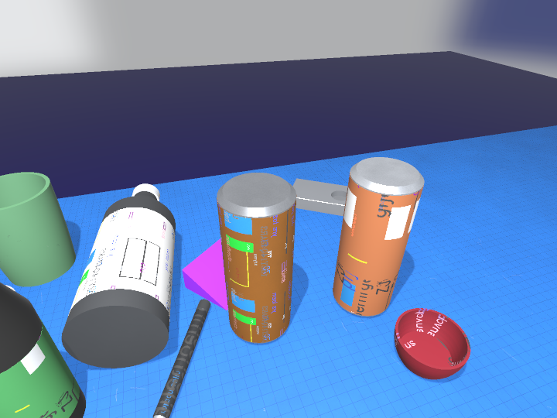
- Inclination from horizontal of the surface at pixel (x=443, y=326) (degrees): 79 deg
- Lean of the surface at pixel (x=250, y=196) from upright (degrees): 90 deg
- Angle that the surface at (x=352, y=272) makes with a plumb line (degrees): 0 deg
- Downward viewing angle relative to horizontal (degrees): 34 deg
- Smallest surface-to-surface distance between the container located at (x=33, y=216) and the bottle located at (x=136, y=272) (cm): 3.4 cm
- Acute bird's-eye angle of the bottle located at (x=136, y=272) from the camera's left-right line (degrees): 78 deg
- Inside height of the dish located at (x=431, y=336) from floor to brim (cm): 2.1 cm
